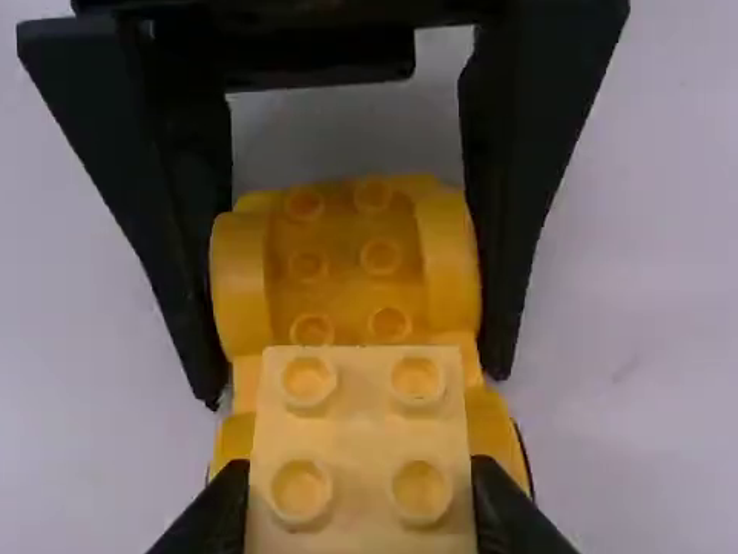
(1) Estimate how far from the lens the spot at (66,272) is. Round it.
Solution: Approximately 16 centimetres.
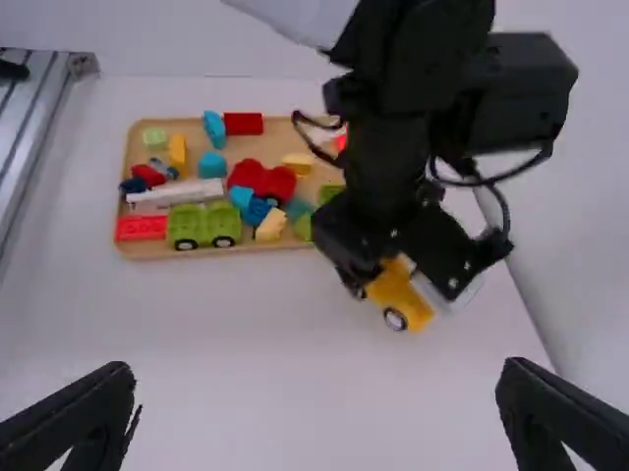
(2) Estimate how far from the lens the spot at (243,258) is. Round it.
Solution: Approximately 52 centimetres.
